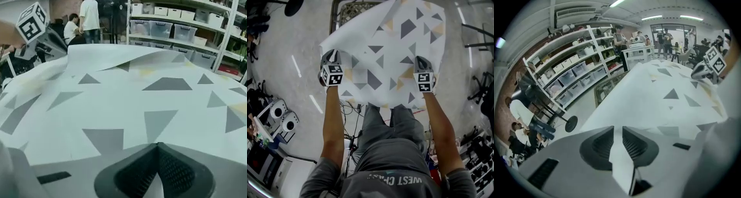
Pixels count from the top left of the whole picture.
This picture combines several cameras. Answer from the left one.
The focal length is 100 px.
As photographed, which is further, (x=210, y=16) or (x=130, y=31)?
(x=130, y=31)

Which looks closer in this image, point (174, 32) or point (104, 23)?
point (174, 32)

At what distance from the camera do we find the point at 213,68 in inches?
55.92

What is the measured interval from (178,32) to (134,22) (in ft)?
3.04

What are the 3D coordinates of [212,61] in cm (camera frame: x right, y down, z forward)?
(169.6, -76.4, 134.5)

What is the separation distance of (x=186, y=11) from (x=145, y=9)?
2.712 feet

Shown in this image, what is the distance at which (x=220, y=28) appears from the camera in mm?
955

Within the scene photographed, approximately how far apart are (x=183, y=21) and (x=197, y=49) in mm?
645

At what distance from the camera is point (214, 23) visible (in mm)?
972

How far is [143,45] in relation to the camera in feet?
6.40

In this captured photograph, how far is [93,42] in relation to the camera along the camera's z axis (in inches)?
85.21

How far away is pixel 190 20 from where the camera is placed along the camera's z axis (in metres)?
1.20

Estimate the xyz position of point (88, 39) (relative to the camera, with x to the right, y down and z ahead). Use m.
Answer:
(-0.860, -1.304, 2.078)

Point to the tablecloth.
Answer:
(142, 99)

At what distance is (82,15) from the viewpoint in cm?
169.1

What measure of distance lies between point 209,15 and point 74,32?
306.3 cm

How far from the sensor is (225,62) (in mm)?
1505

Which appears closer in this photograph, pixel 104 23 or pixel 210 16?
pixel 210 16
